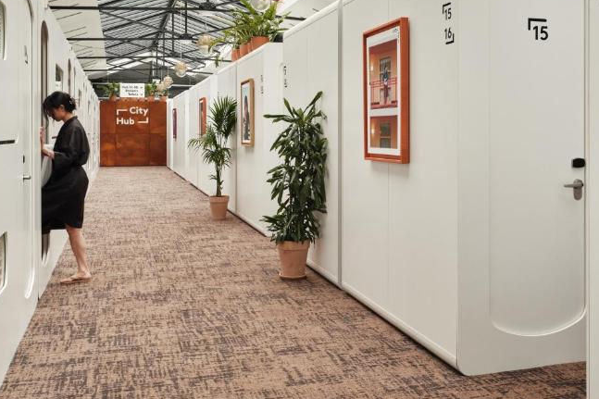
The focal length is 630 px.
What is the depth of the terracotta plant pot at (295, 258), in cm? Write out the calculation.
Opposite edges: (292, 241), (292, 280)
Real size ≈ 30.8 cm
Apparent size = 280 − 241 = 39 px
Distance from the camera = focal length × real size / apparent size = 630 × 30.8 / 39 = 497.5 cm
